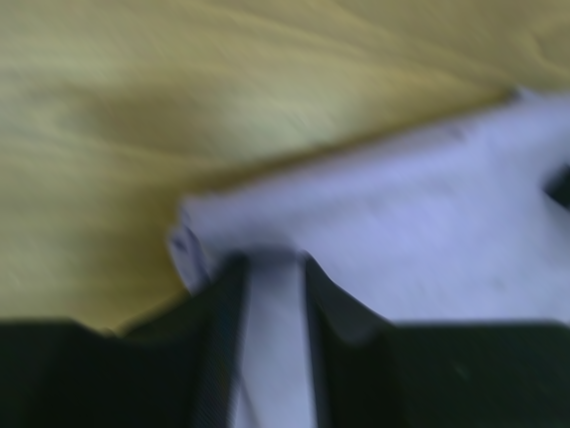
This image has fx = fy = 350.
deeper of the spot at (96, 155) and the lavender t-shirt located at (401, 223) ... The lavender t-shirt located at (401, 223)
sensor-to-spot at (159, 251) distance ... 15 centimetres
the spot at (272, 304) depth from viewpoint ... 16 centimetres
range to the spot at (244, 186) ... 15 centimetres
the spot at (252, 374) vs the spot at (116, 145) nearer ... The spot at (116, 145)
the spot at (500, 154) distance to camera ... 19 centimetres
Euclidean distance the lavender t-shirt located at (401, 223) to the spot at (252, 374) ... 10 centimetres
